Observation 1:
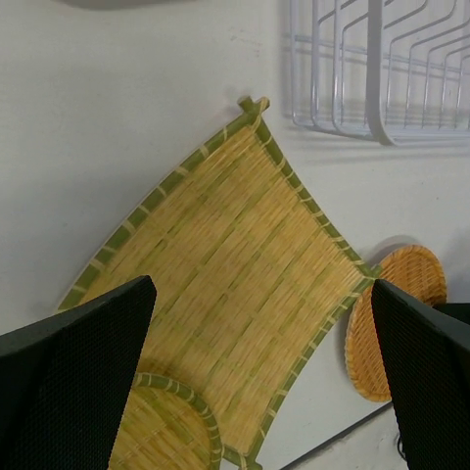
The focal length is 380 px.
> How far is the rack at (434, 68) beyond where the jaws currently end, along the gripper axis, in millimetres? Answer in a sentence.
The approach-axis offset between the TCP and the rack at (434, 68) is 327 mm.
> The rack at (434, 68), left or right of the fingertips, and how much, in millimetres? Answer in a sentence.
The sideways correction needed to align the end effector with the rack at (434, 68) is 175 mm right.
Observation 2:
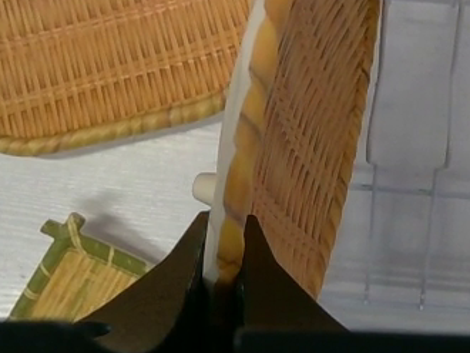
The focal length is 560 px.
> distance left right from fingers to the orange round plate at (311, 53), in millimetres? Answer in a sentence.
The side offset from the fingertips to the orange round plate at (311, 53) works out to 23 mm right.
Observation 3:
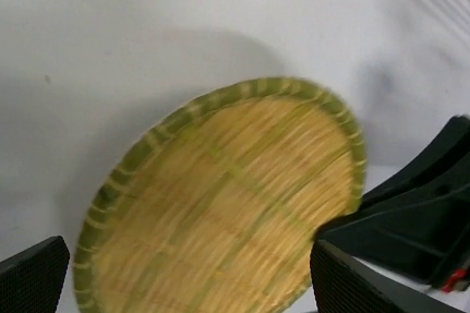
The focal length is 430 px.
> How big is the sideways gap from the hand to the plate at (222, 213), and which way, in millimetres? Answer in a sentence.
I need to move sideways to line up with the plate at (222, 213), and the move is 15 mm right.
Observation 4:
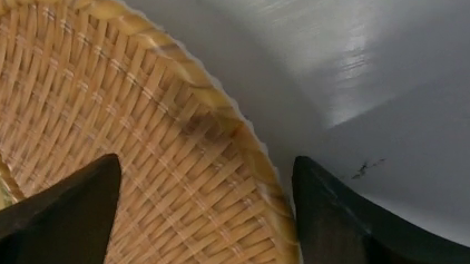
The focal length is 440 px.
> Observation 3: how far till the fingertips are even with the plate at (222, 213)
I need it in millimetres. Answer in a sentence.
The gripper's remaining advance to be level with the plate at (222, 213) is 58 mm.
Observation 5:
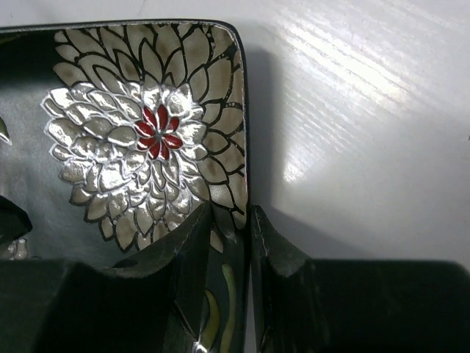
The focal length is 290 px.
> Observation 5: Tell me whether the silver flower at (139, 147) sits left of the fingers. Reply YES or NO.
YES
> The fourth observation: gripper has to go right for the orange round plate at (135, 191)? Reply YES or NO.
NO
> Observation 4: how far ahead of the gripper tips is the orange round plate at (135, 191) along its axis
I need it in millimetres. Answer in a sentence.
Along where the gripper points, the separation between its tips and the orange round plate at (135, 191) is 9 mm.
